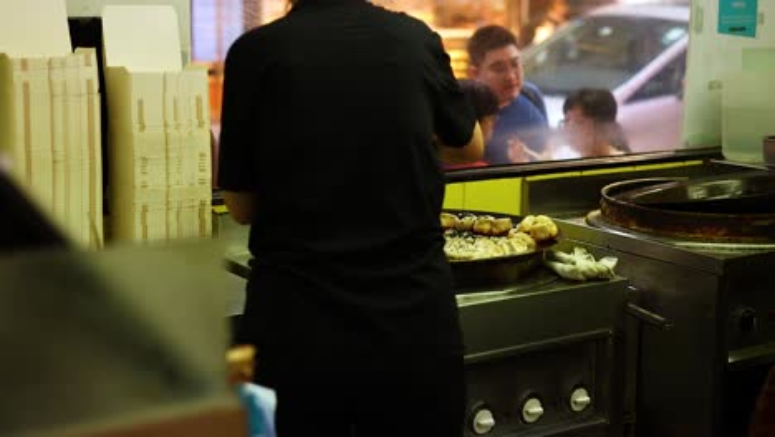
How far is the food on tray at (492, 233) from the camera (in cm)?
278.9
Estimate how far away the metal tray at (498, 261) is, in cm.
255.9
